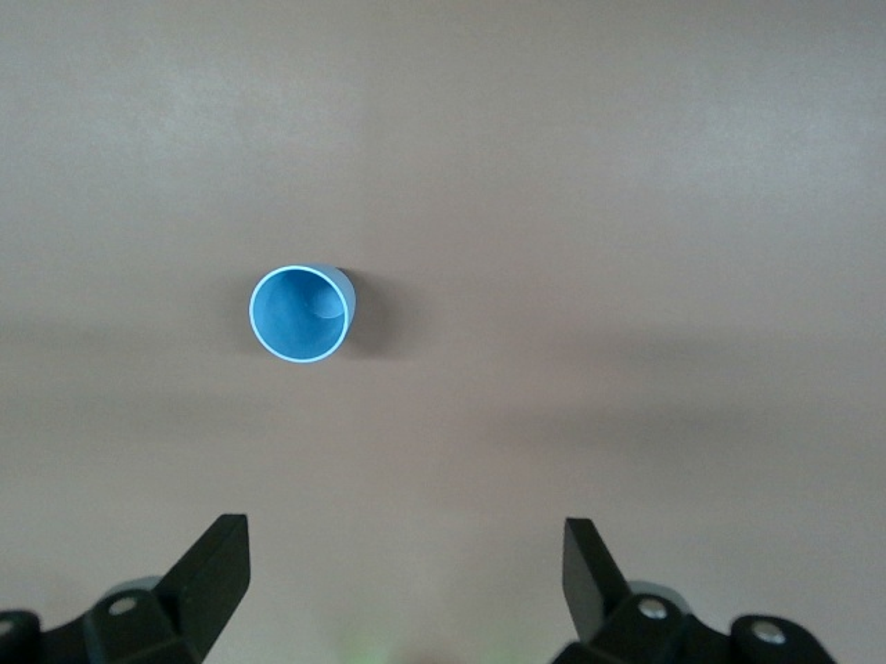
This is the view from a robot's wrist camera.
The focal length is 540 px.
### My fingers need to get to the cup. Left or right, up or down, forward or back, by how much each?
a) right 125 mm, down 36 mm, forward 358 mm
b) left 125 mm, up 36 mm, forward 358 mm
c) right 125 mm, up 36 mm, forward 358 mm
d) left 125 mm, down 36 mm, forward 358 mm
b

